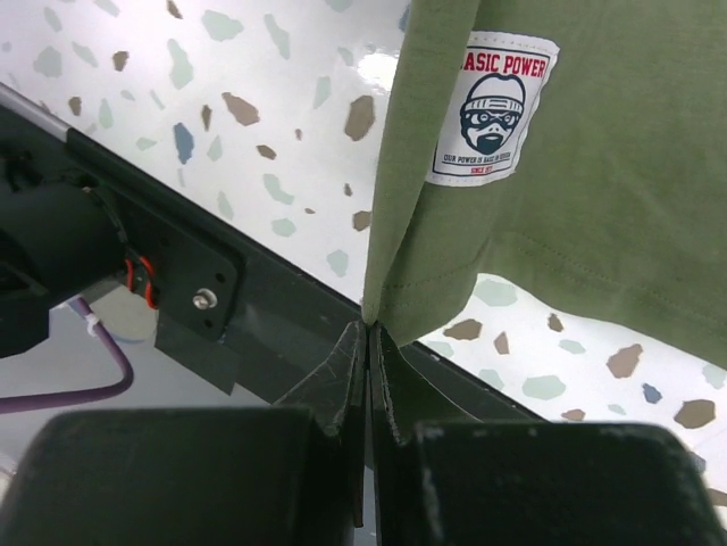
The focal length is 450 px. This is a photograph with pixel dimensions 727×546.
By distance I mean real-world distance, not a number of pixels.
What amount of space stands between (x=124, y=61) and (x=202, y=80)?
0.157 feet

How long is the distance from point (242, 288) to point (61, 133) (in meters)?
0.14

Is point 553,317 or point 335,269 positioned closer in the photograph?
point 553,317

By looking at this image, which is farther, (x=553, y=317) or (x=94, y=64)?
(x=94, y=64)

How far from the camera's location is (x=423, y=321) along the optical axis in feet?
0.58

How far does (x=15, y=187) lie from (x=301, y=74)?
0.690 feet

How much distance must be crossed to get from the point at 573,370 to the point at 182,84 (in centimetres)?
23.6

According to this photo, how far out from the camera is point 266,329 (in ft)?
0.90

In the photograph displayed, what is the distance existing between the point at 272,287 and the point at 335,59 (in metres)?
0.13

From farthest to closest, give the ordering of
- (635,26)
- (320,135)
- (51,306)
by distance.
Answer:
(51,306) > (320,135) > (635,26)

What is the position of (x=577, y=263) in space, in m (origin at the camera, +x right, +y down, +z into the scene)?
(0.086, -0.007, 0.187)

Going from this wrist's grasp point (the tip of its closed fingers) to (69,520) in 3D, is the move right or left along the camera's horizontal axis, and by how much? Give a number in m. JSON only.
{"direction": "left", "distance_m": 0.018}

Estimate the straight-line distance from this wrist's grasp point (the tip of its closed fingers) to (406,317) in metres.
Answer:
0.02

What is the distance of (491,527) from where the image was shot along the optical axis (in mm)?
28

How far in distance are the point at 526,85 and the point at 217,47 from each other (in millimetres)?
139

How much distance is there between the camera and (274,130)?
0.21 m

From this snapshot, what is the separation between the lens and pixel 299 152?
0.21m

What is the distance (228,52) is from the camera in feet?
0.66

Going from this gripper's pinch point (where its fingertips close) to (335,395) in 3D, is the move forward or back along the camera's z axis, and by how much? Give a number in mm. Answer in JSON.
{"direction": "back", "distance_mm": 64}

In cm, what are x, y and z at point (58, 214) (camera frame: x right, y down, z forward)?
(-16.5, -3.4, 23.1)

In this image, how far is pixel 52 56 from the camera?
0.781 feet

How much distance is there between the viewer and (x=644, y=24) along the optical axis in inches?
5.64

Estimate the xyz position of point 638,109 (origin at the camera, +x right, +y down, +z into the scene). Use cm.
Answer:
(9.4, -6.0, 15.5)

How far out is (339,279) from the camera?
0.24 m

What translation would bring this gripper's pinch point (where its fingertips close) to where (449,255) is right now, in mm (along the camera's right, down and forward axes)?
(31, -28, 26)

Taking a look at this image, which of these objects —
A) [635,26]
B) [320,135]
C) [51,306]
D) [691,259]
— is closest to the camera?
[635,26]

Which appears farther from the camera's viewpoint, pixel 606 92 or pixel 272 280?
pixel 272 280
